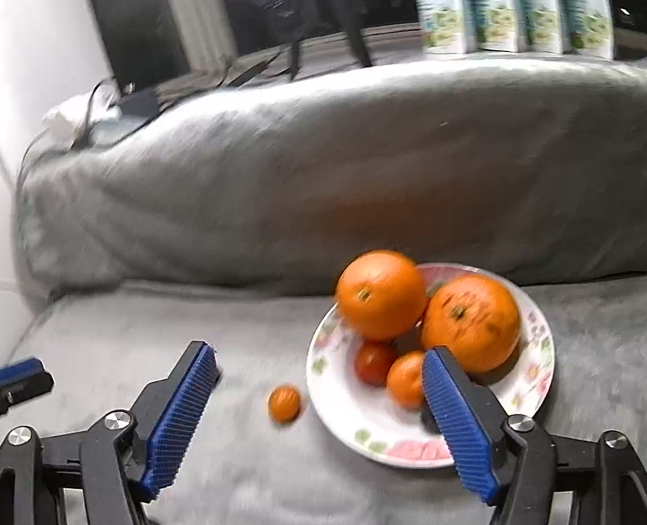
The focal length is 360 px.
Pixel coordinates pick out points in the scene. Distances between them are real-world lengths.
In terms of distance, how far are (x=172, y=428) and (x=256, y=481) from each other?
0.177 m

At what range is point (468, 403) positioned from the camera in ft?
0.278

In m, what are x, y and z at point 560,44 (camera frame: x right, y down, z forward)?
(0.274, -0.248, 0.290)

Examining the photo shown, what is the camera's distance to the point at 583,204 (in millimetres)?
237

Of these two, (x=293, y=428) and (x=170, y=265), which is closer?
(x=293, y=428)

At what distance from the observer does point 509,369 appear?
0.227 m

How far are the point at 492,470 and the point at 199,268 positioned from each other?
1.174ft

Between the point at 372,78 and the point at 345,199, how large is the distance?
3.77 inches

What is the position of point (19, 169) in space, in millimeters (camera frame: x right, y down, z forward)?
(-471, -142, 397)

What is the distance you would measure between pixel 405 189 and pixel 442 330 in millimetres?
109

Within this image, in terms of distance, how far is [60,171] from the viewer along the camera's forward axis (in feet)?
1.165

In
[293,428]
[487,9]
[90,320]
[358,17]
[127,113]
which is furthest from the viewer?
[90,320]

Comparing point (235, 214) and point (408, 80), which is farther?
point (235, 214)

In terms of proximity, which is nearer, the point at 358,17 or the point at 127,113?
the point at 358,17

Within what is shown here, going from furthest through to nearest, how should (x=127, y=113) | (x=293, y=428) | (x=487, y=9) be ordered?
(x=127, y=113), (x=487, y=9), (x=293, y=428)

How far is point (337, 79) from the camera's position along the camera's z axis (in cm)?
25.0

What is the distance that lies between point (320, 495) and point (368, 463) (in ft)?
0.126

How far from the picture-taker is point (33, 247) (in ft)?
1.308

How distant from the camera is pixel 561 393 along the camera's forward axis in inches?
8.16

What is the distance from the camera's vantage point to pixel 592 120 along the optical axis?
19.7 centimetres

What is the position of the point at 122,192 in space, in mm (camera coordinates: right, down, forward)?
(-204, -71, 321)

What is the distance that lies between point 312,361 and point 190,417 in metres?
0.171

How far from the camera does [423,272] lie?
0.307m
